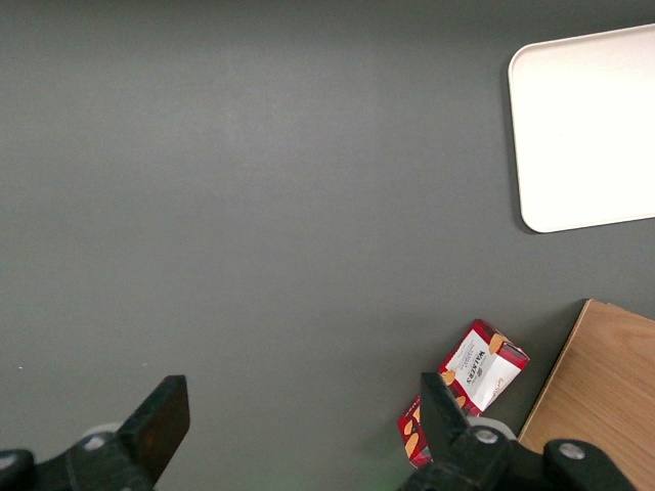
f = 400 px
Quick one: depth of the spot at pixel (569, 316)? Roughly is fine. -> about 603 mm
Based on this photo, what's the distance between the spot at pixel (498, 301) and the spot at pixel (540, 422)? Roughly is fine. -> about 186 mm
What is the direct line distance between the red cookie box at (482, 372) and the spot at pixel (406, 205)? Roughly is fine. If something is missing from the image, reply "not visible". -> about 255 mm
